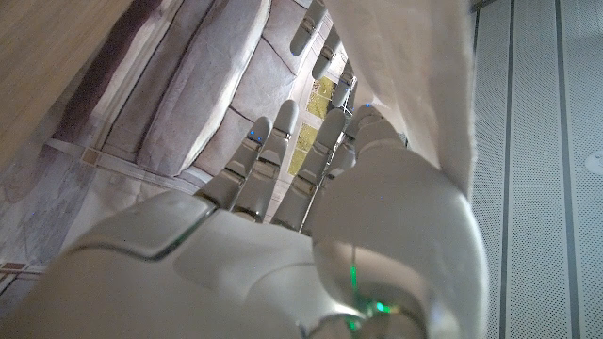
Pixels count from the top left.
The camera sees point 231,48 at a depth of 47.3 cm.
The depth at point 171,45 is 42.4 cm.
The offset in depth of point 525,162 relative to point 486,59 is -30.1 cm.
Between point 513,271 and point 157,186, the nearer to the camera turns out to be point 157,186.
